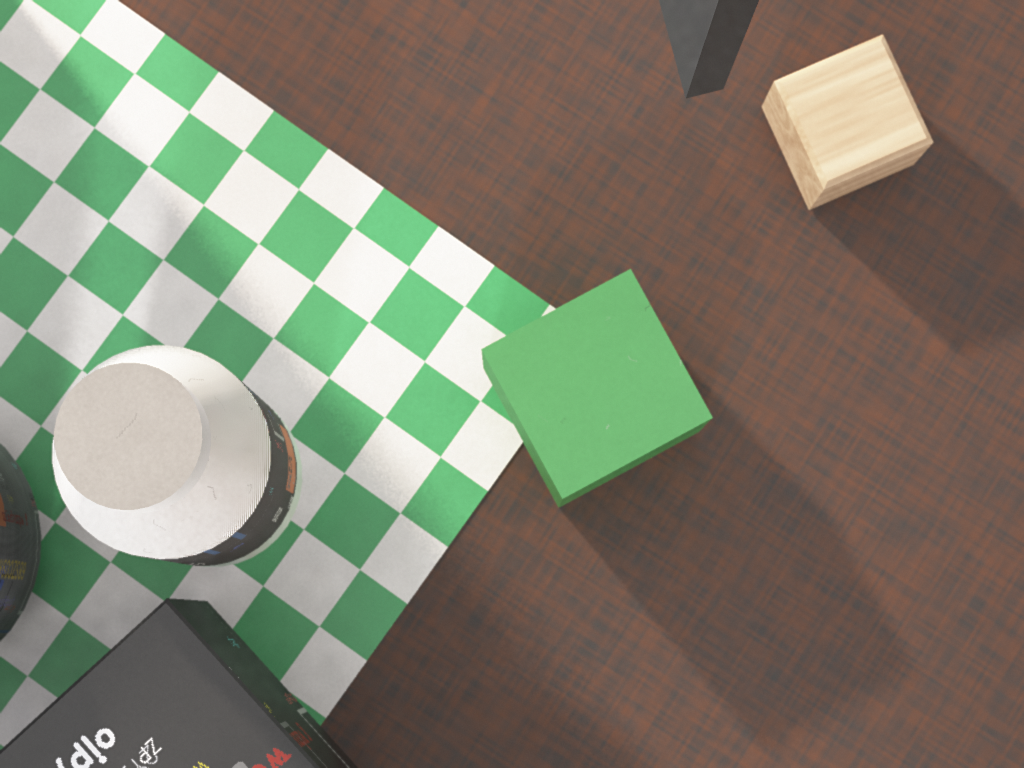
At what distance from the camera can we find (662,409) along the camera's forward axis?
0.529 meters

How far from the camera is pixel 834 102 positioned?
0.549 meters

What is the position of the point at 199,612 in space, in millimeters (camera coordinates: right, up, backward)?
(-75, -55, -529)

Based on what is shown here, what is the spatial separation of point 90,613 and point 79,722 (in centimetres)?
7.4

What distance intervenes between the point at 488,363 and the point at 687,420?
0.050 m

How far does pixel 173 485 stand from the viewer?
1.450 ft

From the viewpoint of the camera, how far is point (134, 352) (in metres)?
0.480

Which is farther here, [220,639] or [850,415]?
[850,415]

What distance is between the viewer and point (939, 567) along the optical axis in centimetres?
56.7

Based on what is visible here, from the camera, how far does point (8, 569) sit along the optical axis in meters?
0.527

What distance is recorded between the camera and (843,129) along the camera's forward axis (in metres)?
0.548

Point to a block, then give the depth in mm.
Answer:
(594,388), 529 mm

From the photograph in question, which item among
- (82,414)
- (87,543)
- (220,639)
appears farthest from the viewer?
(87,543)

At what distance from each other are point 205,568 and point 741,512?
0.139 meters

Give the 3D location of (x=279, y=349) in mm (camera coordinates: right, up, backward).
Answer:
(-61, 9, -572)

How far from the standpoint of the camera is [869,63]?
1.804 feet

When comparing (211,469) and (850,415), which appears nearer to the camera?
(211,469)

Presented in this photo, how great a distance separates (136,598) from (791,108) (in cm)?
20.9
